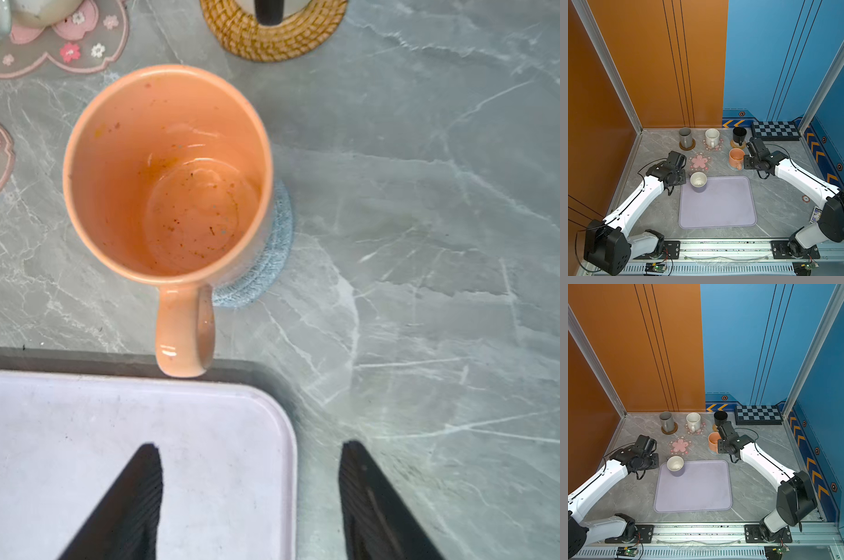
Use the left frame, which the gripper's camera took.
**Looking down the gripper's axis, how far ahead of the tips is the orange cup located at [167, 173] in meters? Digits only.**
0.182

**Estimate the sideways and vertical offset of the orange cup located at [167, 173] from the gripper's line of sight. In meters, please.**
left 0.050 and up 0.009

